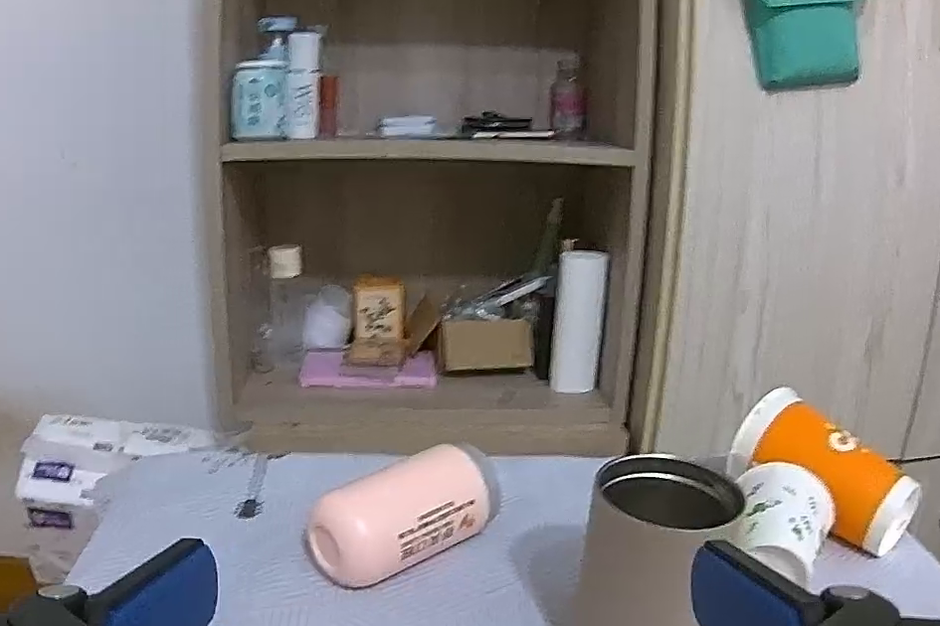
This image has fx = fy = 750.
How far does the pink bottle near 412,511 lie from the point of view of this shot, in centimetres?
The pink bottle near 412,511 sits about 42.3 cm away.
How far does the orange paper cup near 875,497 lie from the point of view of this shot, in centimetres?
The orange paper cup near 875,497 sits about 44.3 cm away.
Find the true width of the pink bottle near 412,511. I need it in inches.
Around 2.3 in, I'd say.
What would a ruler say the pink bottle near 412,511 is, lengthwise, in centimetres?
Somewhere around 12.2 cm.
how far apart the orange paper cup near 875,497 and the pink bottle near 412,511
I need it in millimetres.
Looks like 314 mm.
